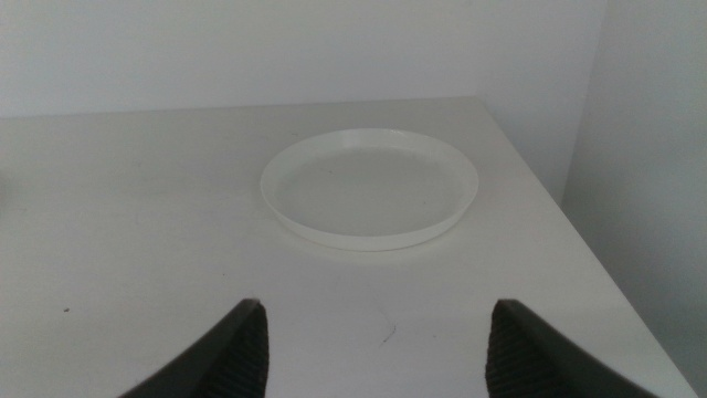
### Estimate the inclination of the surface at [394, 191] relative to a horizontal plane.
~1°

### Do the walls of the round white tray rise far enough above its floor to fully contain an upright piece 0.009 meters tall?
Yep

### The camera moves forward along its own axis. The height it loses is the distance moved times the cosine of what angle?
~58°

